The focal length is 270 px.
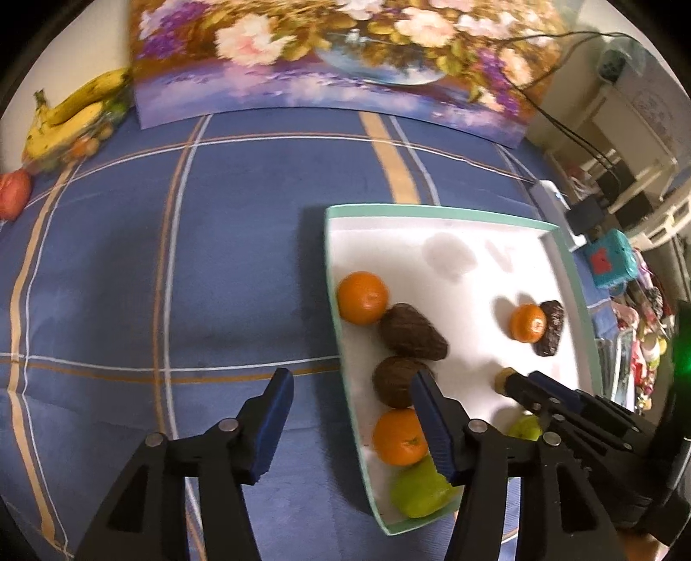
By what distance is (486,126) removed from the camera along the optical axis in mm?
310

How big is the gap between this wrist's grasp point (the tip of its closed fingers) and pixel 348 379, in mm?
19

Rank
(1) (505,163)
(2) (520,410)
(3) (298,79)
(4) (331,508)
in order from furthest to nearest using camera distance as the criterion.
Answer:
(1) (505,163) > (3) (298,79) > (2) (520,410) > (4) (331,508)

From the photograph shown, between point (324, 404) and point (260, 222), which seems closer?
point (324, 404)

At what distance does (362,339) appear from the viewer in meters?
0.18

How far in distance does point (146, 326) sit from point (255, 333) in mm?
88

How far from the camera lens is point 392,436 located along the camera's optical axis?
140 mm

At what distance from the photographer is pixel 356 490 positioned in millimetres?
150

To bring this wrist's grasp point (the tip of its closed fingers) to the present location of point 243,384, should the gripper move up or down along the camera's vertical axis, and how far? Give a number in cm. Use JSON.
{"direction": "down", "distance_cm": 1.9}

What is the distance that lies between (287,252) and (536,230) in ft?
0.93

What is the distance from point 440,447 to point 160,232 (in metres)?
0.24

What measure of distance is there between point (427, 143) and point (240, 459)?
35.5cm

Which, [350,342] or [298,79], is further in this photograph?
[298,79]

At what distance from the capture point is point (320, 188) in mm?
216

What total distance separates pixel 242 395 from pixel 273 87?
0.32 meters

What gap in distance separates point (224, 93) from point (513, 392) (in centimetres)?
41.5

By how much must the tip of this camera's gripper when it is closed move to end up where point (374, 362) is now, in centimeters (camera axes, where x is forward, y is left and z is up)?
(5.0, -1.8, -0.7)

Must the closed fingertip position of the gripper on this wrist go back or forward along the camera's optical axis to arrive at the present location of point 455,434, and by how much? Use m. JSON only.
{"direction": "back", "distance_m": 0.059}

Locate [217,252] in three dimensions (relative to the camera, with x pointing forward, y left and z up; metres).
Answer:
(0.181, 0.100, 0.039)

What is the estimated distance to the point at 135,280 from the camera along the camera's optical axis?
158 millimetres

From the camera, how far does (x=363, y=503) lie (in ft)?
0.48

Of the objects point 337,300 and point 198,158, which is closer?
point 337,300

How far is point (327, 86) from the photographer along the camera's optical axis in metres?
0.24

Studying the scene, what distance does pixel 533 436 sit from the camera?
0.15 m

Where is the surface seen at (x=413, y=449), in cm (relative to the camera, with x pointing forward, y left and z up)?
(13.7, -3.8, -8.7)

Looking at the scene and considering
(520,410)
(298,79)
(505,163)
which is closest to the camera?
(520,410)

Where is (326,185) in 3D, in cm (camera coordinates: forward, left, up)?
(21.8, 2.0, 10.4)
